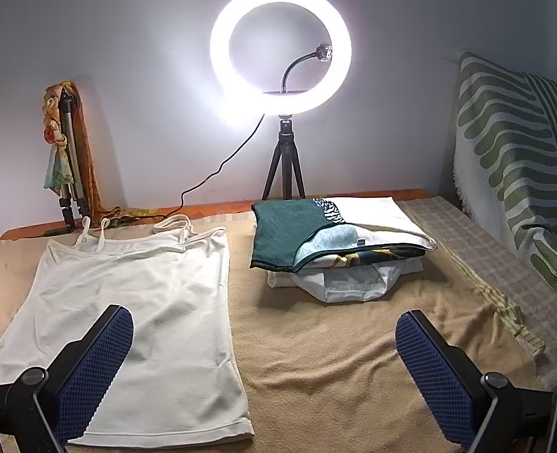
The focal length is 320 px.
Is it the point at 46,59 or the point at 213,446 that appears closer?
the point at 213,446

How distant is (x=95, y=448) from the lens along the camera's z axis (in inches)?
8.88

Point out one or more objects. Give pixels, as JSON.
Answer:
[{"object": "lit ring light", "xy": [280, 55]}]

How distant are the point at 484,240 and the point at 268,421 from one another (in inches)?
22.42

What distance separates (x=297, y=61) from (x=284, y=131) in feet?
0.490

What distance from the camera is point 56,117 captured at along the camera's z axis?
1.649ft

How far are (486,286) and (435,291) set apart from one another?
0.102 metres

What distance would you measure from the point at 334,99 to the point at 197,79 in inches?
12.25

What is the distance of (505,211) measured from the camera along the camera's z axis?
62.0 centimetres

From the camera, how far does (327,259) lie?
45.6 centimetres

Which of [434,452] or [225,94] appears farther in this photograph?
[225,94]

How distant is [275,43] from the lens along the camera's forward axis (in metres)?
0.555

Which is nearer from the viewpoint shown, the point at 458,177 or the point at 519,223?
the point at 519,223

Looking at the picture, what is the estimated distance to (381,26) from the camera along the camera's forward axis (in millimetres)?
607

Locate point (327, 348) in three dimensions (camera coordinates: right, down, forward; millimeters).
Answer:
(61, 149, 367)

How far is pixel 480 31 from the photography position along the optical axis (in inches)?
25.09

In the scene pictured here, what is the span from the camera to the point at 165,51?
55.4 cm

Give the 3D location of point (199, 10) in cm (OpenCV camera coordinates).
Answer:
(-15.6, -44.0, 52.3)
